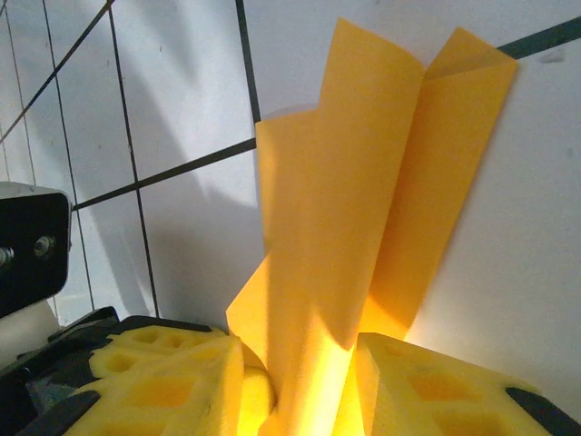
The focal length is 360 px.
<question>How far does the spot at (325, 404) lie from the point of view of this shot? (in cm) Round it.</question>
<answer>10</answer>
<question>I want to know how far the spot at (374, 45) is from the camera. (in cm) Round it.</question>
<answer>8</answer>
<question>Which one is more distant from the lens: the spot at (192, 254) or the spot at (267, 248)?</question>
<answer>spot at (192, 254)</answer>
